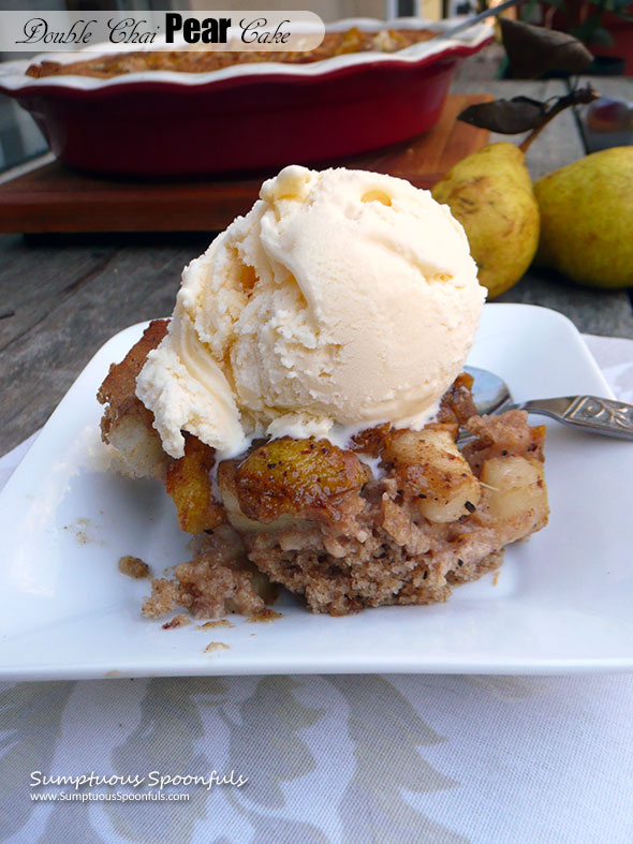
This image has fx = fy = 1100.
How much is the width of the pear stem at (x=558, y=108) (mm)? Looks like 5 mm.
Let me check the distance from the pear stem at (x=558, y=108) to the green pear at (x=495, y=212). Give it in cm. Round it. Best guess: 8 cm.
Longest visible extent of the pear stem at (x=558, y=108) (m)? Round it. close to 0.04 m
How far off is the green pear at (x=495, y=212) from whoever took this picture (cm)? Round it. Depth: 46 cm.
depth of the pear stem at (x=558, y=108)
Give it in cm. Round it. The depth is 50 cm.
